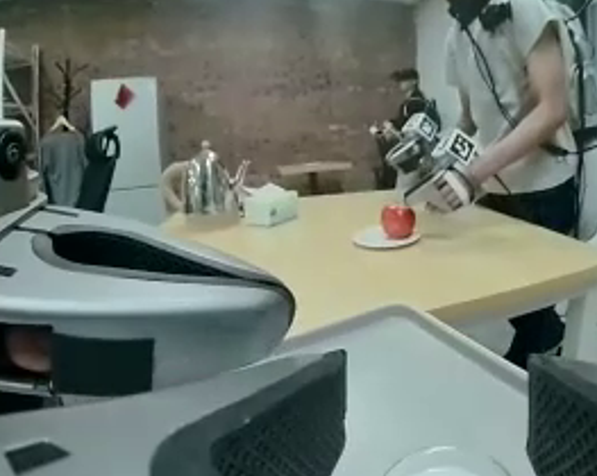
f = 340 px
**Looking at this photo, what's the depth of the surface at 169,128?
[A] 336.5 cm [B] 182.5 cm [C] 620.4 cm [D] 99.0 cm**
A

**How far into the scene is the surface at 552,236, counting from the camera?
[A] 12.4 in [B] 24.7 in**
B

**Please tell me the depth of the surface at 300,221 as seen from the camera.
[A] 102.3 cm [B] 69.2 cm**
A

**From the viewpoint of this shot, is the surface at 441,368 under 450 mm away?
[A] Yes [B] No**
A

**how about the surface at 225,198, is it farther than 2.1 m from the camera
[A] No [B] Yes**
A

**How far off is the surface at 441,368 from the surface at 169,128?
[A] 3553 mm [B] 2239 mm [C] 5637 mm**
A

